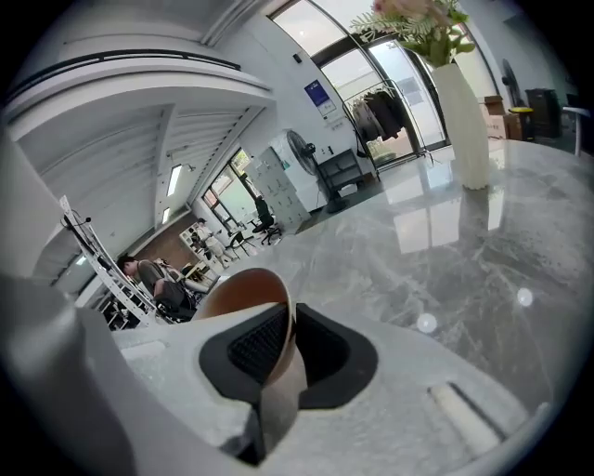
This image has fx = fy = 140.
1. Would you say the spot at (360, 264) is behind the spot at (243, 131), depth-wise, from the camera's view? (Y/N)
N.
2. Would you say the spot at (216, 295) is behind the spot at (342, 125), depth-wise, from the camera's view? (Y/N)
N.
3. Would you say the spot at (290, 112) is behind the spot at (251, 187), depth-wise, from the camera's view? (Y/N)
N.
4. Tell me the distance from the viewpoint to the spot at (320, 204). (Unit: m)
2.80 metres.
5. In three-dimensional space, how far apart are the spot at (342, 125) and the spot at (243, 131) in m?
2.31 metres.
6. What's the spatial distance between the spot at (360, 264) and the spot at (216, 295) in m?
0.20 metres.
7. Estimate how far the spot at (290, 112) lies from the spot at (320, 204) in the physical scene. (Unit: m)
1.99 metres.
